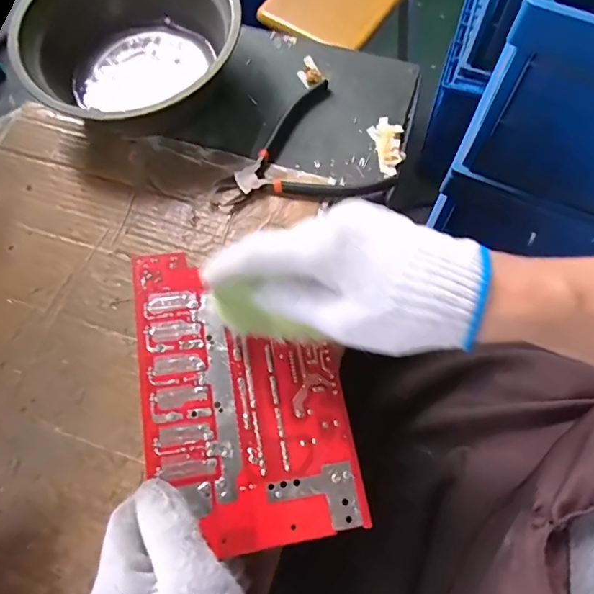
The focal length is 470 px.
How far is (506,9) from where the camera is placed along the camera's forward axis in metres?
0.87

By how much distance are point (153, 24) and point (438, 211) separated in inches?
16.83

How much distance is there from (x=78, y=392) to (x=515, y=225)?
0.57 metres

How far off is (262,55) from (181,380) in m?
0.34

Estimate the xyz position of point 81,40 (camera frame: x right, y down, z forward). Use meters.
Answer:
(-0.200, -0.237, 0.450)

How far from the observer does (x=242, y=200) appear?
40.4 cm

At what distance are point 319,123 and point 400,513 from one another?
353mm

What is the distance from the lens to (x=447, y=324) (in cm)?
22.6

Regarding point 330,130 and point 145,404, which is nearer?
point 145,404

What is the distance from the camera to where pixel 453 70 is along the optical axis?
3.443 ft

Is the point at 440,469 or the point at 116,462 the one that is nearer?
the point at 116,462

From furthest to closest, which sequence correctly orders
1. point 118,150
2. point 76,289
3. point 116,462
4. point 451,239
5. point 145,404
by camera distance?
point 118,150 > point 76,289 > point 116,462 > point 145,404 > point 451,239

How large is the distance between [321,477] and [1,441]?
23.9cm

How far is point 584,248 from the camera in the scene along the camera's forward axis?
2.046 feet

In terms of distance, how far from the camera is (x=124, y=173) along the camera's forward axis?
418mm

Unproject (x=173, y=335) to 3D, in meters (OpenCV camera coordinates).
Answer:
(-0.082, 0.026, 0.312)

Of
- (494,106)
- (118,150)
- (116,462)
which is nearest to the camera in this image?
(116,462)

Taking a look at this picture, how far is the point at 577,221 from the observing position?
1.979 ft

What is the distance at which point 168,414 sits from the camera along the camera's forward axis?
0.29 meters

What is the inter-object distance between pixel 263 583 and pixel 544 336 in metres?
0.24

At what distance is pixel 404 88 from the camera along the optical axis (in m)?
0.45

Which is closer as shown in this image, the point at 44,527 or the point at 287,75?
the point at 44,527

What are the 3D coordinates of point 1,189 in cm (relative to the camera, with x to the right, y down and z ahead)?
(-26.1, -9.4, 41.9)
